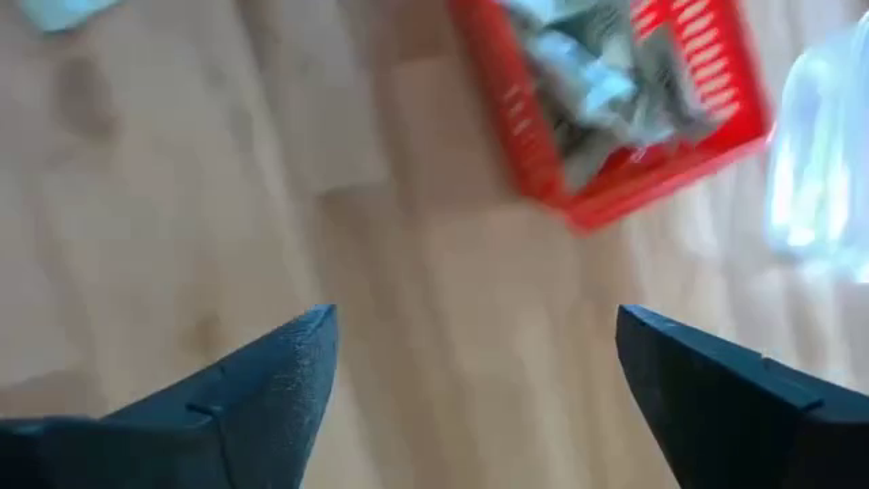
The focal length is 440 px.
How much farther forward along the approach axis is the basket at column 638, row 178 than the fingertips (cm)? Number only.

10.2

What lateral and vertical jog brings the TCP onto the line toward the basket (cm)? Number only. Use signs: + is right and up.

[+8.0, +1.4]

